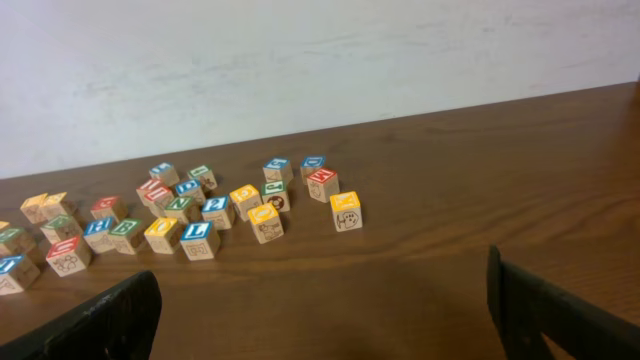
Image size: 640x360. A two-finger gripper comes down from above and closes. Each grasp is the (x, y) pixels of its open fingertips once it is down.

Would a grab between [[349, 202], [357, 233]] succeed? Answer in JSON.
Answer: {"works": true}

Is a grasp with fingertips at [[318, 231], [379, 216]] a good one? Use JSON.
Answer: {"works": true}

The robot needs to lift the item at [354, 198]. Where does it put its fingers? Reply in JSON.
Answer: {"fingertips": [[325, 221], [369, 214]]}

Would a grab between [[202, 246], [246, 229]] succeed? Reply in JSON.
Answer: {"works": false, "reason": "misses"}

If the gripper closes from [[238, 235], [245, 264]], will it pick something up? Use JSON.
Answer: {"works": false, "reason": "misses"}

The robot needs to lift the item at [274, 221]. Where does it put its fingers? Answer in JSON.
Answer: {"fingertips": [[246, 238], [288, 220]]}

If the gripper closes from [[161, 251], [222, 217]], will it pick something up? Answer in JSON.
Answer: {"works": false, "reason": "slips"}

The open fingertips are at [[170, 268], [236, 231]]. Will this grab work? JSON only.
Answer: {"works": true}

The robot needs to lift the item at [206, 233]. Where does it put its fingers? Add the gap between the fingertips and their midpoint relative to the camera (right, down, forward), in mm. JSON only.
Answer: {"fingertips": [[177, 260], [228, 234]], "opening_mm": 61, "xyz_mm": [-128, 77, 367]}

